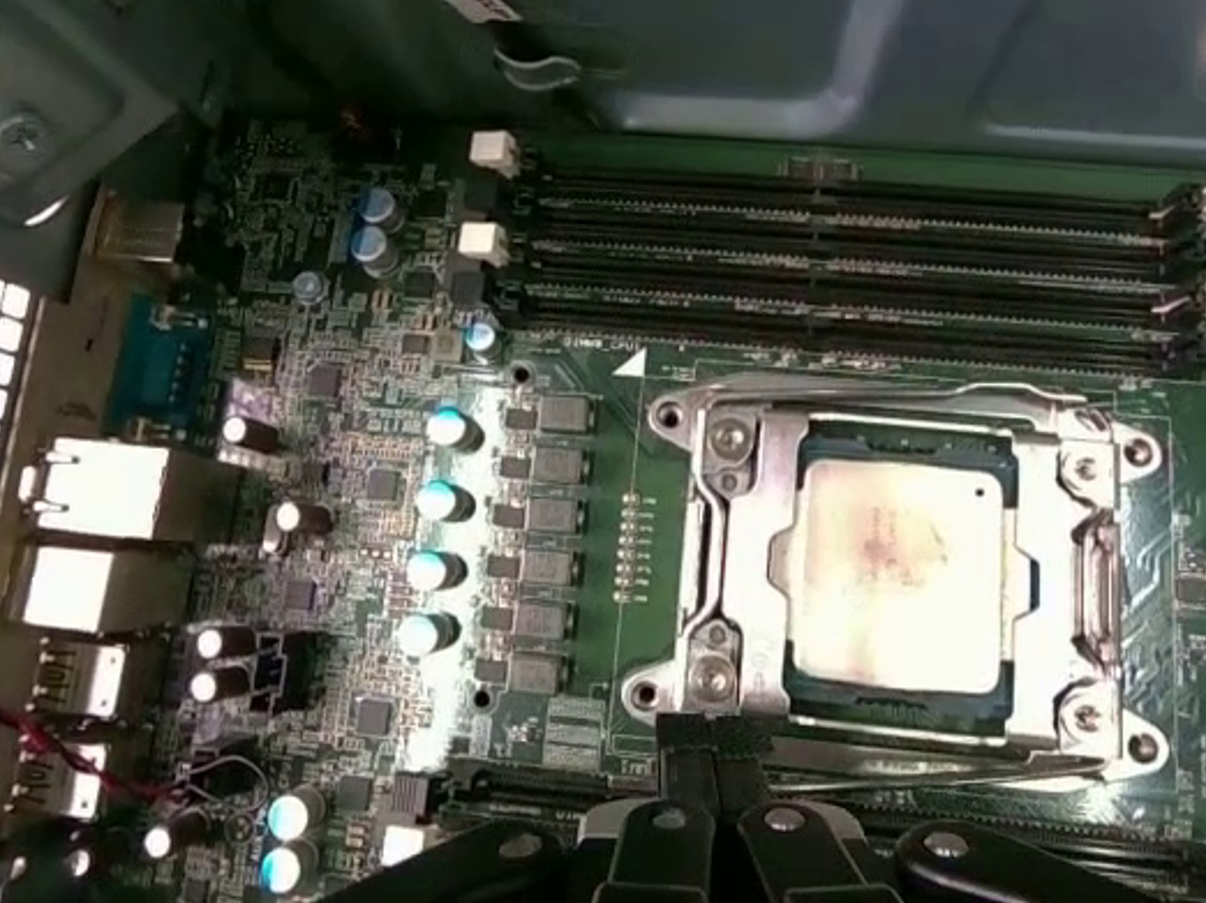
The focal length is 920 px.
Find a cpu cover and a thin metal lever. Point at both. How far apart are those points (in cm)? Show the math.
Cpu cover: pixel (738, 534), depth ≈ 17.9 cm
Thin metal lever: pixel (971, 781), depth ≈ 17.0 cm
Gap across the image ≈ 6.2 cm
Depth gap = 17.9 - 17.0 = 0.9 cm
Straight-line distance = √(gap across the image² + depth gap²) = √(6.2² + 0.9²) = 6.3 cm
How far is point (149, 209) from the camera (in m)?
0.180
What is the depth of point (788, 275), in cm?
19.2
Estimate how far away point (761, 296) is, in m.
0.193
